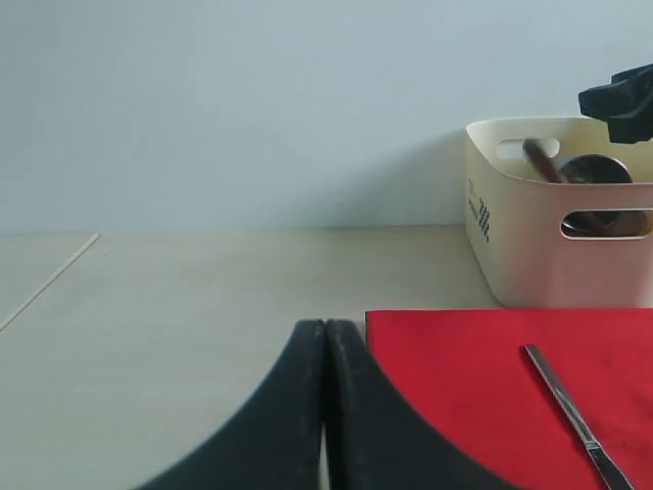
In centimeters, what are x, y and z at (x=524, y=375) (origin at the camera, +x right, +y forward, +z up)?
(16.4, 41.4, -12.5)

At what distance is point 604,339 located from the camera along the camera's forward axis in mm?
449

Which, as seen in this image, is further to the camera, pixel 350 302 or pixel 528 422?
pixel 350 302

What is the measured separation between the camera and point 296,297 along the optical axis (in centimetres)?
55.1

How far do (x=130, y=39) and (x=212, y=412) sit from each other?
455 millimetres

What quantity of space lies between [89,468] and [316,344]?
350 mm

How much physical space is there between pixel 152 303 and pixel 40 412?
159 millimetres

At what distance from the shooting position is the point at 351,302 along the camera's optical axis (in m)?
0.535

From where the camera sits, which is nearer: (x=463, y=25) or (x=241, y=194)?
(x=463, y=25)

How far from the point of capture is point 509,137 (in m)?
0.637

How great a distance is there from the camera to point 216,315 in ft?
1.720

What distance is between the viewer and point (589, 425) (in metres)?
0.361

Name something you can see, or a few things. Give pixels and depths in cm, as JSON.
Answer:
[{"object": "brown wooden spoon", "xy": [541, 161], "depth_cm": 57.9}]

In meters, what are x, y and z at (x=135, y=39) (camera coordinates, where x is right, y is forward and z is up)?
(-0.230, 0.616, 0.222)

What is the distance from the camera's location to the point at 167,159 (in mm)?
677

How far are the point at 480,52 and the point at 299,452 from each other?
616 millimetres

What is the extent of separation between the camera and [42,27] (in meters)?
0.612
